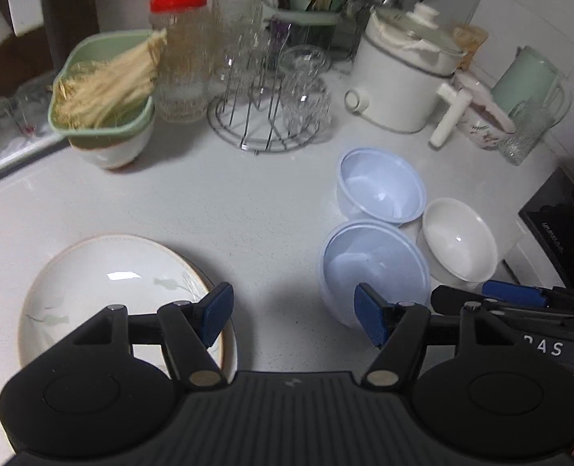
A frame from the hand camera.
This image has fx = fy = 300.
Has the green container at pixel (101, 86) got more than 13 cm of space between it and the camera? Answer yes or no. Yes.
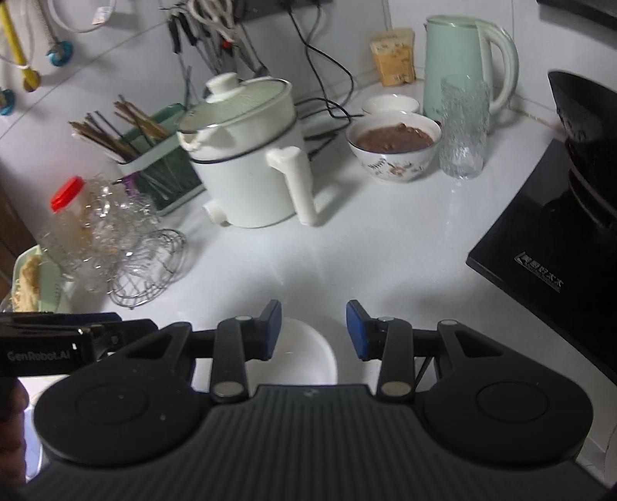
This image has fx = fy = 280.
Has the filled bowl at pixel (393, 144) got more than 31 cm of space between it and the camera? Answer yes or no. Yes.
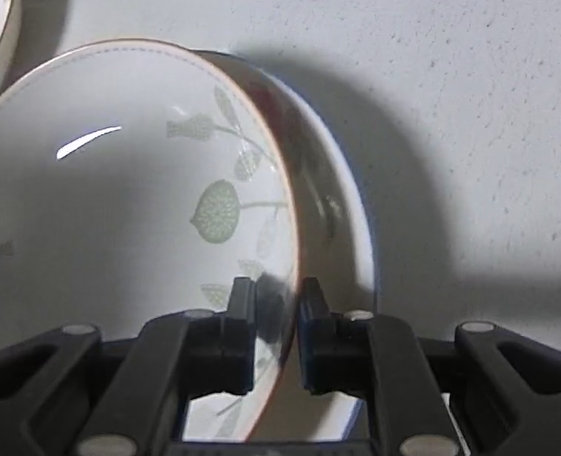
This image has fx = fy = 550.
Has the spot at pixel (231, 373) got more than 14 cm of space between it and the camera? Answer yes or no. No.
